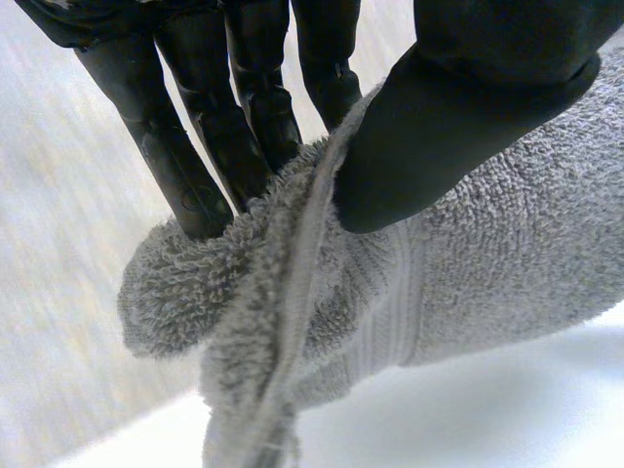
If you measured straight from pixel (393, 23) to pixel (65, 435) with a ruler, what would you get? 84.5 centimetres
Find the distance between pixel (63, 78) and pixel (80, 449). 51.4 centimetres
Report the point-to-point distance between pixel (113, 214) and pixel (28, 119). 16.0 centimetres
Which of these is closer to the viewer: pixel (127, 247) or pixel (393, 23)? Pixel (127, 247)
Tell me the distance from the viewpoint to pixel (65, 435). 52.3 centimetres
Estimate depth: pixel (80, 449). 53.0 centimetres
